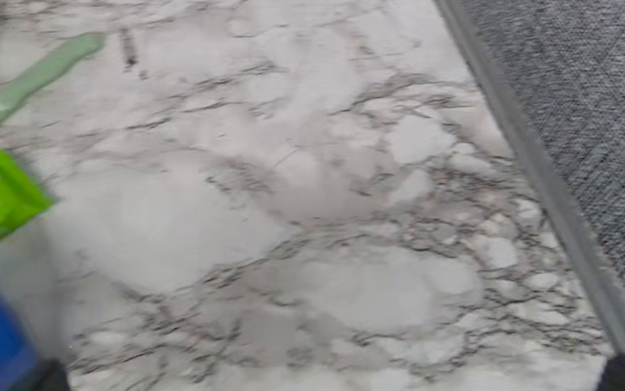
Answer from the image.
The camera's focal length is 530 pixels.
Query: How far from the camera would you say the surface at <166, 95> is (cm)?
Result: 41.5 centimetres
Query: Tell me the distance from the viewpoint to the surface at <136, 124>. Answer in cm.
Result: 39.8 centimetres
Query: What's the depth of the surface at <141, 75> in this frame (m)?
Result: 0.422 metres
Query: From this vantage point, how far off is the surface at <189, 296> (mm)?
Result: 340 millimetres
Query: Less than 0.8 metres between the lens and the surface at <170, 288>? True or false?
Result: true
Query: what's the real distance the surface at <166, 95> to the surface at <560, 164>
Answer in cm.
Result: 33.0 centimetres
